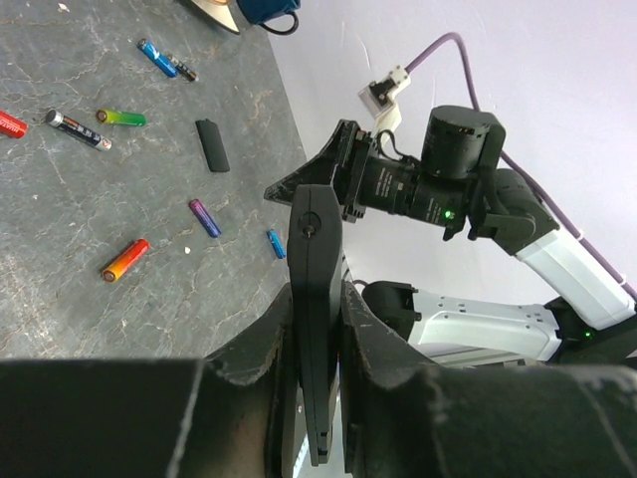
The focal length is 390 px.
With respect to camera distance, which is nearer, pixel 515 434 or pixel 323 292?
pixel 515 434

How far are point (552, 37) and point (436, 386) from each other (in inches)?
32.83

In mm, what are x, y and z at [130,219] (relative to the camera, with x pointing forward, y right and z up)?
(295, -147, 15)

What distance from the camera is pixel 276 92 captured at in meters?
0.700

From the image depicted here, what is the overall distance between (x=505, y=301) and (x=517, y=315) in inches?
13.01

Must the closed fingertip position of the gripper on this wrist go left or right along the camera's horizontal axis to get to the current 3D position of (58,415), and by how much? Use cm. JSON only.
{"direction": "left", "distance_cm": 1.9}

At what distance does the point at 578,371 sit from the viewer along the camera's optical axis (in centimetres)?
3.4

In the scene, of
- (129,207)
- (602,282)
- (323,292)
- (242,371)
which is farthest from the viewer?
(602,282)

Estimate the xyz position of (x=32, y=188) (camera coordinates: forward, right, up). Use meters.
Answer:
(0.227, -0.172, 0.030)

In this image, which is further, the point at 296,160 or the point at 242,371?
the point at 296,160

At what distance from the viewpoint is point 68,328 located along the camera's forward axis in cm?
22.7

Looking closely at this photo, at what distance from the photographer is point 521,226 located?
38.4 centimetres

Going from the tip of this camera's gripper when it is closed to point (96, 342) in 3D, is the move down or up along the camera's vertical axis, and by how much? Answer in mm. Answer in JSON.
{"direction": "down", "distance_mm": 44}

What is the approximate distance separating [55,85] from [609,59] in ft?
2.662

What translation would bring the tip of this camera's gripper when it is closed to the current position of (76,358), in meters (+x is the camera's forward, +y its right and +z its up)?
(0.078, -0.144, -0.050)

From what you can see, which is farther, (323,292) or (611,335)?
(611,335)

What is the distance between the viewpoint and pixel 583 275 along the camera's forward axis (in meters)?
0.432

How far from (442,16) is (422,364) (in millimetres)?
786

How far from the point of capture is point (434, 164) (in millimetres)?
378

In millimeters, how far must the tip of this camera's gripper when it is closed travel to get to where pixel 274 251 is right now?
381

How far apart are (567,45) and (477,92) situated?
16.1 centimetres

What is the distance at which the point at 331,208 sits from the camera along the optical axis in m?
0.101

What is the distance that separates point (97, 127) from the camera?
0.284 meters

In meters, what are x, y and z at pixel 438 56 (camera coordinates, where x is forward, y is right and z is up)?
(0.721, 0.211, 0.341)

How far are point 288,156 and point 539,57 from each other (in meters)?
0.482

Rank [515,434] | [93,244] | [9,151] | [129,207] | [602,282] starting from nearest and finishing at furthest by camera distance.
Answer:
[515,434], [9,151], [93,244], [129,207], [602,282]

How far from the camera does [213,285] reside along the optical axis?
0.375 m
